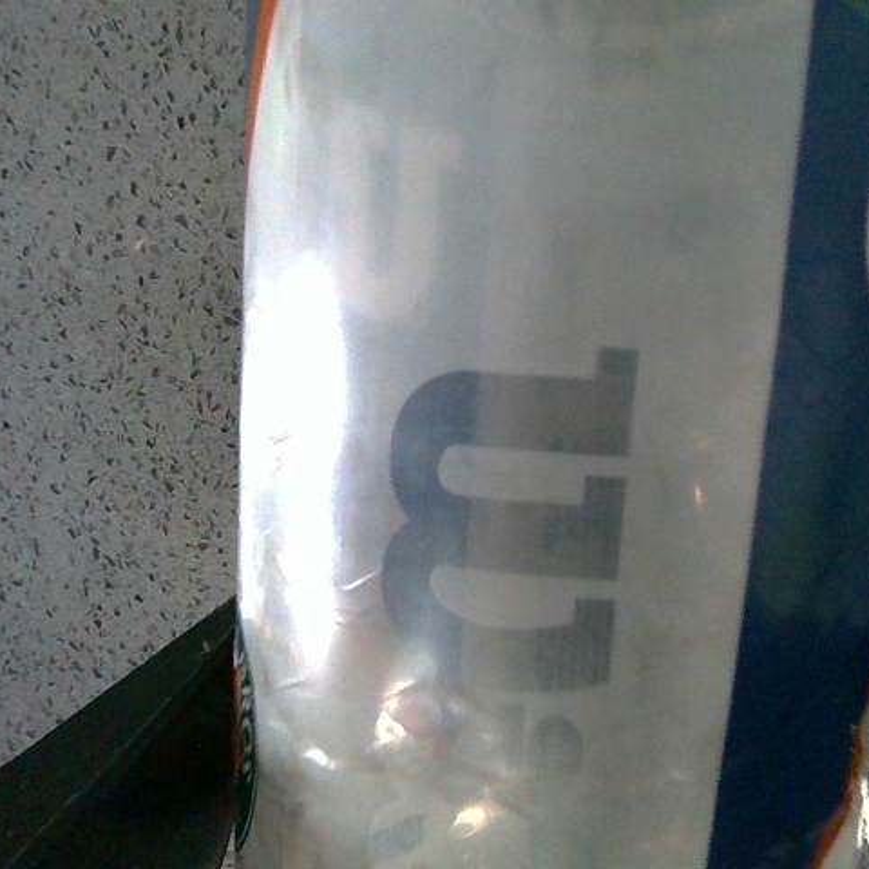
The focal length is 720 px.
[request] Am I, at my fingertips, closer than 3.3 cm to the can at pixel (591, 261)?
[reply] Nope
